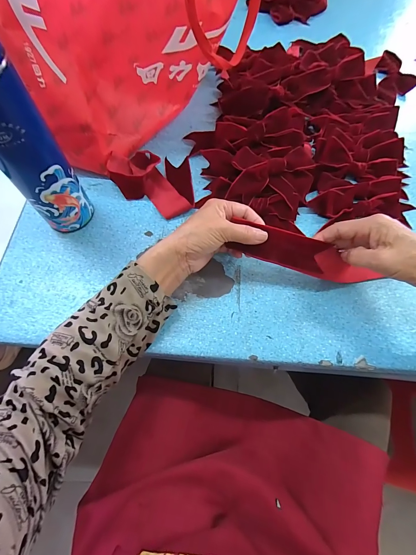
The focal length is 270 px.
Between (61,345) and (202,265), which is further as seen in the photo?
(202,265)

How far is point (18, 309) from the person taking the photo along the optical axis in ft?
1.075

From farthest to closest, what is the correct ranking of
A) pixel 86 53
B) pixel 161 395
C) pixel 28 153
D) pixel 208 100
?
pixel 208 100, pixel 161 395, pixel 86 53, pixel 28 153

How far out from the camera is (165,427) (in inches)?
15.43

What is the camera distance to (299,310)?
0.338 metres

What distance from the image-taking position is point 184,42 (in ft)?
1.123

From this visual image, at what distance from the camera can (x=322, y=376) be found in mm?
484

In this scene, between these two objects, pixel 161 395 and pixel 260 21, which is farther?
pixel 260 21

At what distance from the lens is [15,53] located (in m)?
0.287

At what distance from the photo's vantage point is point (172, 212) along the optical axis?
381 millimetres

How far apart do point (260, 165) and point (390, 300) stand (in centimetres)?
24.8

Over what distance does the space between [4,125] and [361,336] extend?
42.2cm

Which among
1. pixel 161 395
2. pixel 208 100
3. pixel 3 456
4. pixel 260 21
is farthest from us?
pixel 260 21

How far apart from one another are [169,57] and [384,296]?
0.426 metres

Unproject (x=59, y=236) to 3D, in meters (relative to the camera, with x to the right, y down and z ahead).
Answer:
(-0.203, -0.056, 0.368)

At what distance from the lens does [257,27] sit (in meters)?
0.581

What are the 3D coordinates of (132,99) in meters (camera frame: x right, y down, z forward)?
(-0.110, -0.257, 0.388)

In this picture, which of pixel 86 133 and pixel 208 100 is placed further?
pixel 208 100

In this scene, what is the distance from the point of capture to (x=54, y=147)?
0.926 feet

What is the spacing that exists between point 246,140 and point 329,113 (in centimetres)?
17.3

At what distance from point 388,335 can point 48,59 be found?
20.18 inches

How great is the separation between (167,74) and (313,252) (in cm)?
32.9

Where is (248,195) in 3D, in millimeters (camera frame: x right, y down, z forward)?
(56, -116, 379)
